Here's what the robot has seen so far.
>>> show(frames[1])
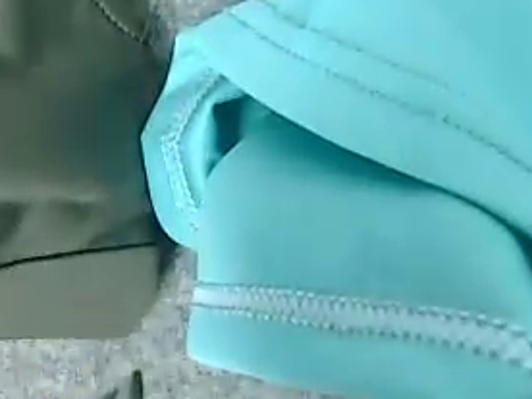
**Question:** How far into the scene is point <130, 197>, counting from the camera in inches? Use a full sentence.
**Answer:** From the lens, point <130, 197> is about 8.5 inches away.

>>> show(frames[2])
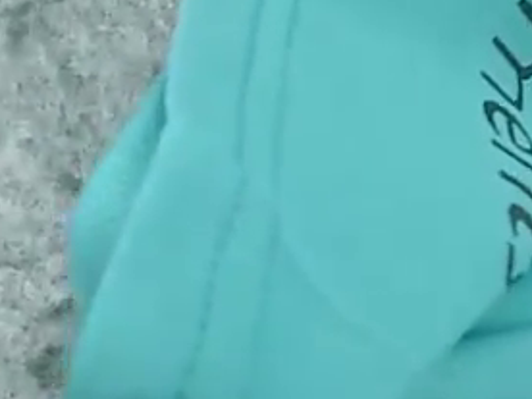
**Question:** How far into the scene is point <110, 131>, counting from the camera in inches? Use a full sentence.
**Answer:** The z-distance from the camera to point <110, 131> is 6.7 inches.

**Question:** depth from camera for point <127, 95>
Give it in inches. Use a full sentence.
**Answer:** In camera coordinates, point <127, 95> has a depth of 6.6 inches.

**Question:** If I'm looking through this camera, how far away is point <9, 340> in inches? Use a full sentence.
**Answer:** The camera sees point <9, 340> at a depth of 7.2 inches.

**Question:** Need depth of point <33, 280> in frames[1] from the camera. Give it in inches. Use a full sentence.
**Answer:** Point <33, 280> in frames[1] is at a depth of 8.2 inches.

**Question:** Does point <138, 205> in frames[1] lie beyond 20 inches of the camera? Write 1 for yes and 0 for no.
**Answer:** 0

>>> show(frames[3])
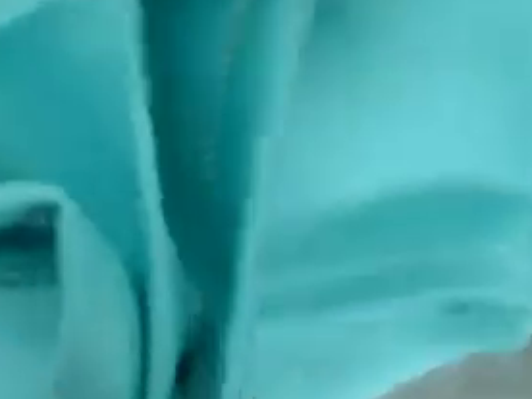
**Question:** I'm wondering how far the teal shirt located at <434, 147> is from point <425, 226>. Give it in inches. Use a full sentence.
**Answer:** The distance from point <425, 226> to the teal shirt located at <434, 147> is 0.7 inches.

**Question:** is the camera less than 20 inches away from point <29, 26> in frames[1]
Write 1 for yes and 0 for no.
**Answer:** 1

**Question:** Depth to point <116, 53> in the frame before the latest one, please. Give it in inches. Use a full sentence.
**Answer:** The estimated depth of point <116, 53> in the frame before the latest one from the camera is 6.4 inches.

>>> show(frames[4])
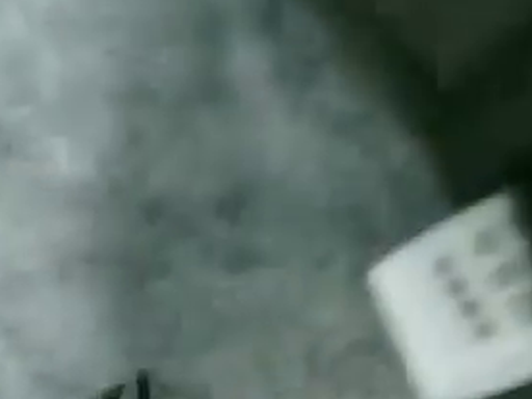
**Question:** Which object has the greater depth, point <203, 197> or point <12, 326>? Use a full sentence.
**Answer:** Of point <203, 197> and point <12, 326>, the more distant from the viewpoint is point <12, 326>.

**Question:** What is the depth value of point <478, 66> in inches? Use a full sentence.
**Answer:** By my estimate, point <478, 66> is 3.2 inches from the camera.

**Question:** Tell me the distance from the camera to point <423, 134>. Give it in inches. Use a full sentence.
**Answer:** From the viewpoint of this photo, point <423, 134> is 3.4 inches away.

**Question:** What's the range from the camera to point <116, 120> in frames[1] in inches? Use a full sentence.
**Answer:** Point <116, 120> in frames[1] sits 8.5 inches from the camera.

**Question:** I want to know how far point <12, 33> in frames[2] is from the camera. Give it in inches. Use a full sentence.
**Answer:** The camera is separated from point <12, 33> in frames[2] by 6.3 inches.

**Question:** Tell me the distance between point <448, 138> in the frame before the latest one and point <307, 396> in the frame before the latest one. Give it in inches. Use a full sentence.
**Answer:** Taking depth into account, point <448, 138> in the frame before the latest one and point <307, 396> in the frame before the latest one are 2.5 inches apart.

